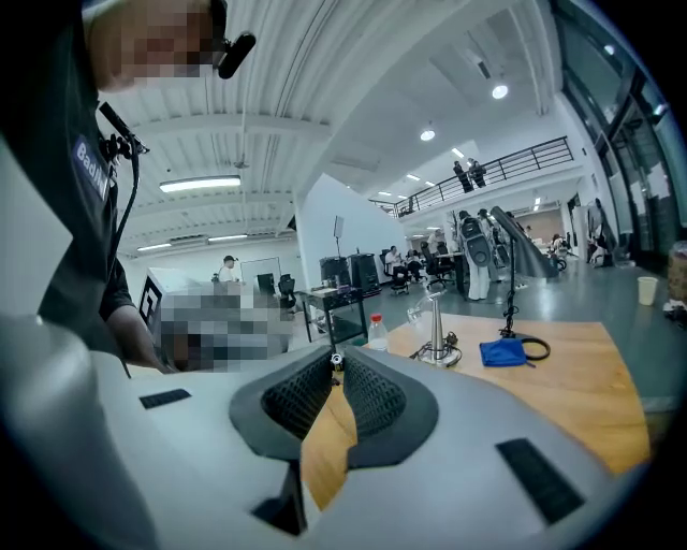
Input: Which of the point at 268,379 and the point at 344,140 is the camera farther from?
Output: point at 344,140
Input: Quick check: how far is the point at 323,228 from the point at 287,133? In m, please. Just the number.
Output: 2.05
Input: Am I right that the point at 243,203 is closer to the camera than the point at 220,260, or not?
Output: Yes.
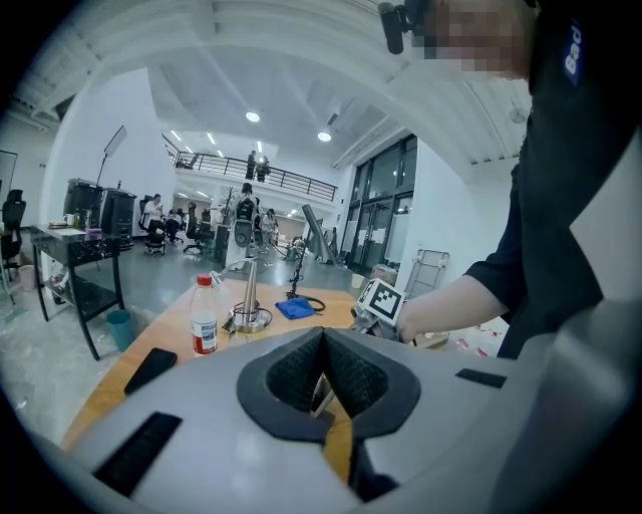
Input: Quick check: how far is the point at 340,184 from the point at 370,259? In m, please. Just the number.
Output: 3.45
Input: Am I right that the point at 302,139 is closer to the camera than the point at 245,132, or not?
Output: No.
